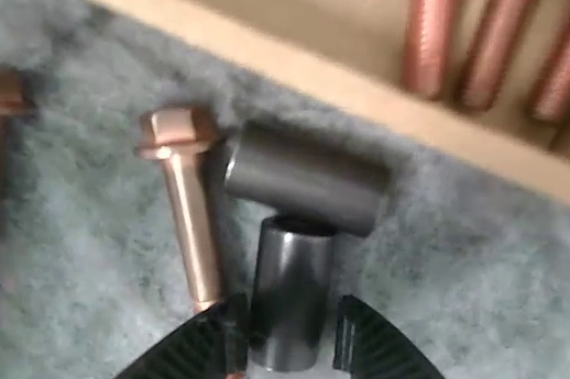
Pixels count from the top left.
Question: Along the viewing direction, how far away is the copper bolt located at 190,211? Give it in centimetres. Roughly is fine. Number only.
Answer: 11

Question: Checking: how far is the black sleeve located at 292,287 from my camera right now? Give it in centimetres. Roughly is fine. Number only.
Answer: 11

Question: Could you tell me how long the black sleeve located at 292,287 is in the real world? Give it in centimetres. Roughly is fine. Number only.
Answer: 4

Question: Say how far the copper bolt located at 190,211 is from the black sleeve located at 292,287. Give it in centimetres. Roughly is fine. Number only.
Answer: 3

